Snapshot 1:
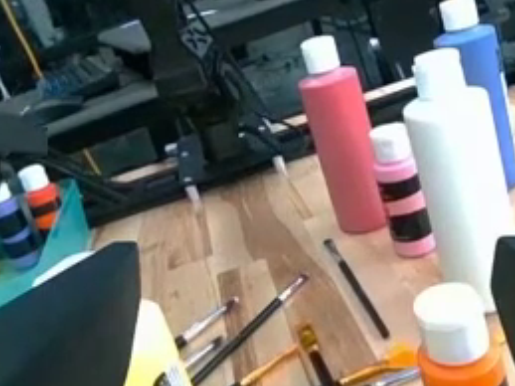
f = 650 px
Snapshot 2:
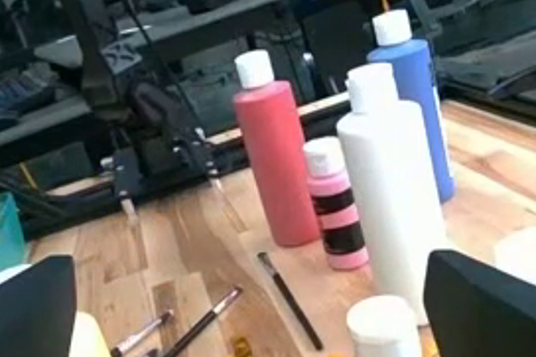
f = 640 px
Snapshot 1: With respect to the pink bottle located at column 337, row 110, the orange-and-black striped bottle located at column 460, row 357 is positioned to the right in the frame.
